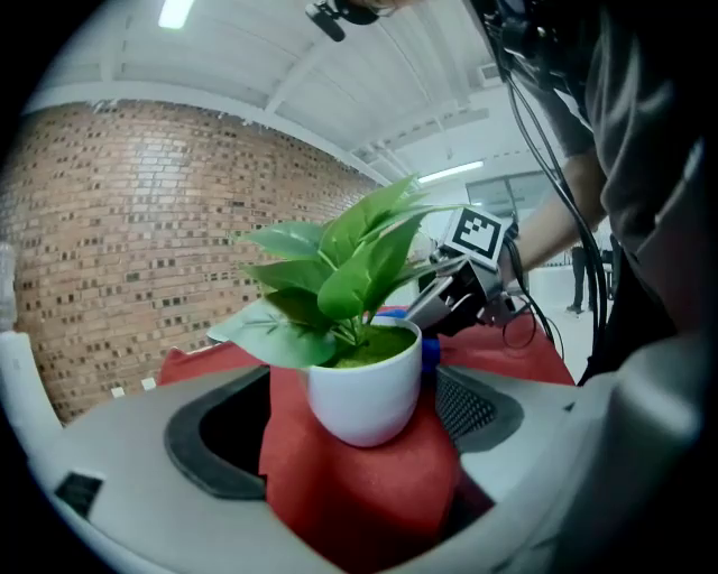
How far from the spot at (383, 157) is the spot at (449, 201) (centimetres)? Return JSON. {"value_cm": 227}
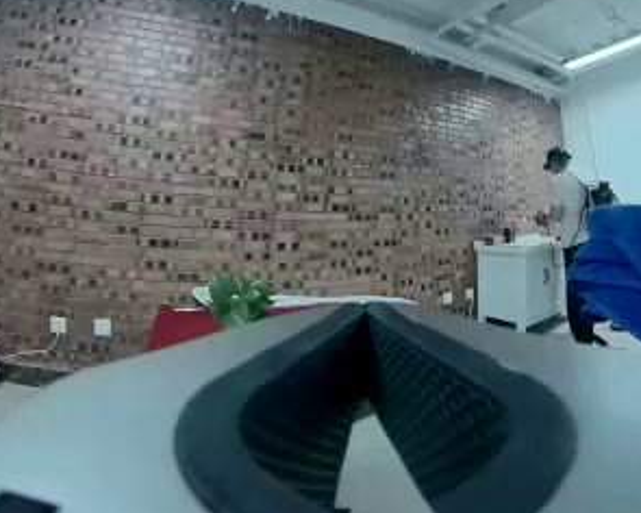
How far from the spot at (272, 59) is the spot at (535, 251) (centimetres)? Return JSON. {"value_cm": 280}
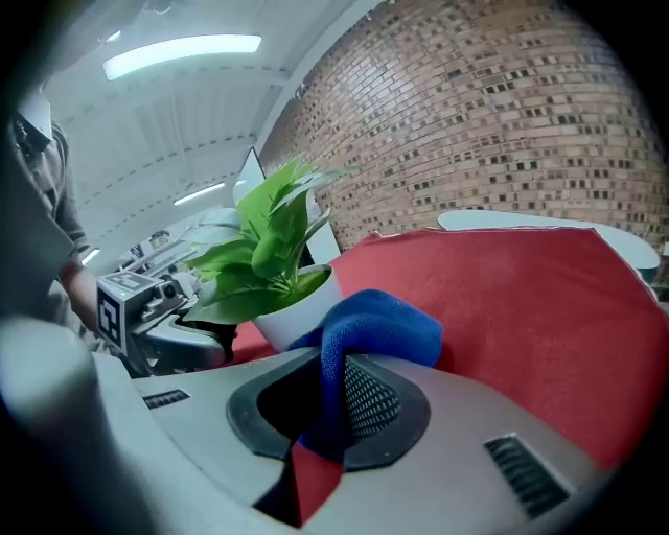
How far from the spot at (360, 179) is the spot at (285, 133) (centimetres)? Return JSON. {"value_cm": 156}
